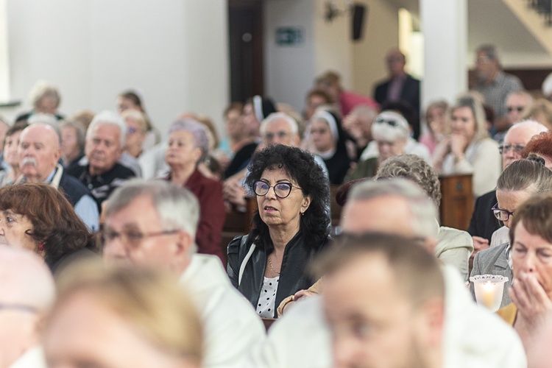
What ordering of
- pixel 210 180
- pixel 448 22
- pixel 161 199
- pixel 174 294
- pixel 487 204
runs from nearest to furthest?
pixel 174 294 → pixel 161 199 → pixel 487 204 → pixel 210 180 → pixel 448 22

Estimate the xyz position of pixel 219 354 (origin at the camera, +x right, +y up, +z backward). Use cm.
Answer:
(-14, -42, -420)

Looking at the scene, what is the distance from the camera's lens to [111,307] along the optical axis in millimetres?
2605

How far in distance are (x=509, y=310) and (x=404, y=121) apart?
7.71 metres

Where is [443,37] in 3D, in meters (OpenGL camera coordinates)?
(1.71, 1.50, -17.40)

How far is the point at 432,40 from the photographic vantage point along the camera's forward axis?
17.5 m

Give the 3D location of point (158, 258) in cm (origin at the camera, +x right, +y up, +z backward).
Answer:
(-31, -20, -457)

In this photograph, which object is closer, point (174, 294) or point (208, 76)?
point (174, 294)

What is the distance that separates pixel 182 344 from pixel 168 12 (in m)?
16.5

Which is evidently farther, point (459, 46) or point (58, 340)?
point (459, 46)

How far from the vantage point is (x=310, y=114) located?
698 inches

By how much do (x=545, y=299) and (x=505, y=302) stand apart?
1.55 meters

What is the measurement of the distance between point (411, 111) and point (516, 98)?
147cm

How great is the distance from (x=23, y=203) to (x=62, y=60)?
12169 mm

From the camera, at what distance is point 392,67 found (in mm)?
20414

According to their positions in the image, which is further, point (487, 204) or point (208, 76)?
point (208, 76)

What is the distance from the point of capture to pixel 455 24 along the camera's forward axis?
1725 cm

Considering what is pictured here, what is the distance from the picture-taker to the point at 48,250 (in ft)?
21.6

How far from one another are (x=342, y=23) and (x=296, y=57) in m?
1.13

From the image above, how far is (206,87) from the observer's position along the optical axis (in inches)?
769

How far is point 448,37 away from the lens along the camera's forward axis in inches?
683

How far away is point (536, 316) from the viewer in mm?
4656

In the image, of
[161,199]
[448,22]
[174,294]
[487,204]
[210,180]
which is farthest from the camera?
[448,22]
